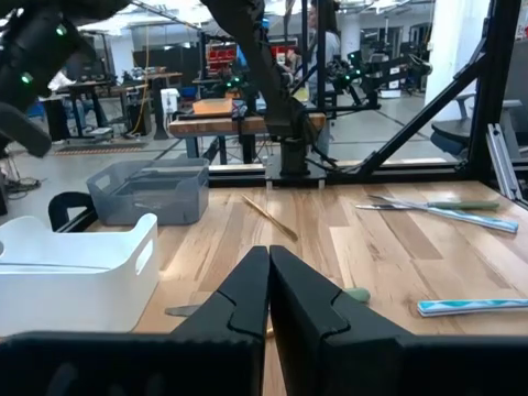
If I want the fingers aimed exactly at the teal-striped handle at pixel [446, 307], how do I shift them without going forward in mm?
187 mm to the right, then 155 mm down
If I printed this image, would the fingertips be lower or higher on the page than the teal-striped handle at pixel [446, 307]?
higher
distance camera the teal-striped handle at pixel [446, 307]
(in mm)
338 mm
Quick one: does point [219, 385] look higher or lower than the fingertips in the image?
lower
